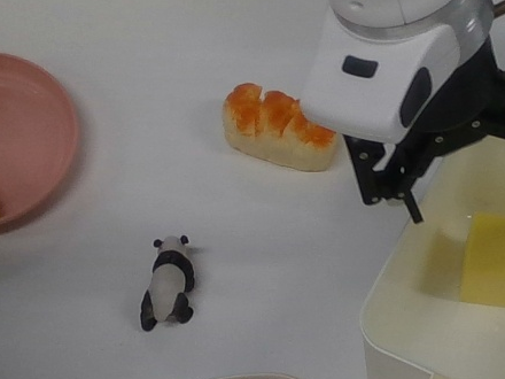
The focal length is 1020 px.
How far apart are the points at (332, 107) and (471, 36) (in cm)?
8.7
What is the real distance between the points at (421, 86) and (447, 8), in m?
0.043
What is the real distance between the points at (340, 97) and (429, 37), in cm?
5.8
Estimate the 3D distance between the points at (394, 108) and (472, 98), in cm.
8.6
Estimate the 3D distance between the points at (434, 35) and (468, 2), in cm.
2.7
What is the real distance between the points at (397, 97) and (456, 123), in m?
0.088
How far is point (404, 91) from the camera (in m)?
0.547
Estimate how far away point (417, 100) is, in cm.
56.1
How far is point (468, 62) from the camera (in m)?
0.594
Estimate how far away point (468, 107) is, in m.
0.620
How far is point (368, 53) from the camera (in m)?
0.557
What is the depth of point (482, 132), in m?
0.668
